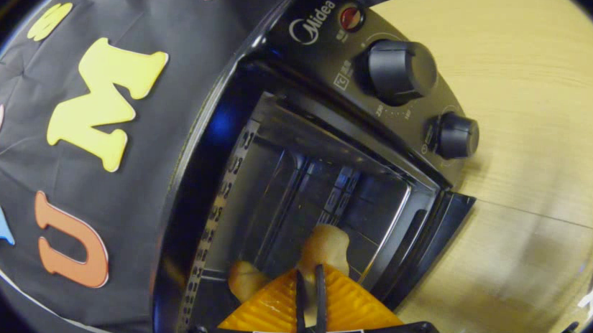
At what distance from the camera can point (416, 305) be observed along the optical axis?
0.155m

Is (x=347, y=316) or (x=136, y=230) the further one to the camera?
(x=136, y=230)

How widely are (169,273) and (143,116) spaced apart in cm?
58.4

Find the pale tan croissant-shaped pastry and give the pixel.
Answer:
[323, 245]

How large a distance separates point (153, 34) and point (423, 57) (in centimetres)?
71.3

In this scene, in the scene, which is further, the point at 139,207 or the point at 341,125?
the point at 139,207

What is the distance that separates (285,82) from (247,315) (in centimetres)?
10.8

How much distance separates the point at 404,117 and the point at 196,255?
4.98 inches

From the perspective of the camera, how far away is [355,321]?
69mm

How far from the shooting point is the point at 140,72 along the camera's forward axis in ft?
1.544

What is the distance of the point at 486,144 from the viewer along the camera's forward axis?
0.159m

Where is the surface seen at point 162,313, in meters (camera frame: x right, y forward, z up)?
(-0.070, 0.077, -0.082)

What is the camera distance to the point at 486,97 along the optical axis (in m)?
0.167

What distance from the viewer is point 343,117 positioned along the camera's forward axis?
10.3cm

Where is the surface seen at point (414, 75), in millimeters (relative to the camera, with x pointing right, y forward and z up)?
(52, 87, 48)

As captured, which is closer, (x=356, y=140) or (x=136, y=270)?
(x=356, y=140)

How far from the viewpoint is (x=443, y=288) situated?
142mm

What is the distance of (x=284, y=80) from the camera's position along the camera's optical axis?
0.273ft
